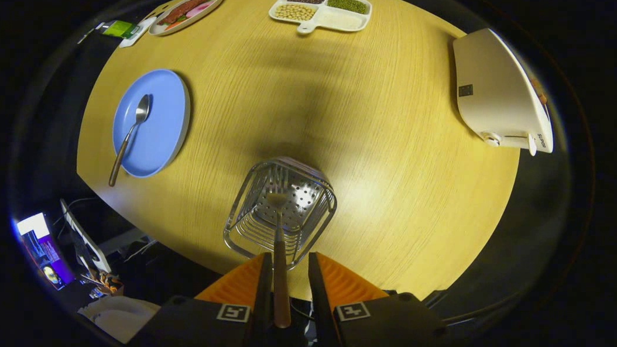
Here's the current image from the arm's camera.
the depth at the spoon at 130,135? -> 24.0 centimeters or so.
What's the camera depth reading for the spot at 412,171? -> Its depth is about 24.8 centimeters.
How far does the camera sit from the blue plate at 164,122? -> Estimated at 24.0 centimeters.
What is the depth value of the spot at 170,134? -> 24.1 centimeters from the camera.
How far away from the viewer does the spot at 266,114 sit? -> Estimated at 24.3 centimeters.
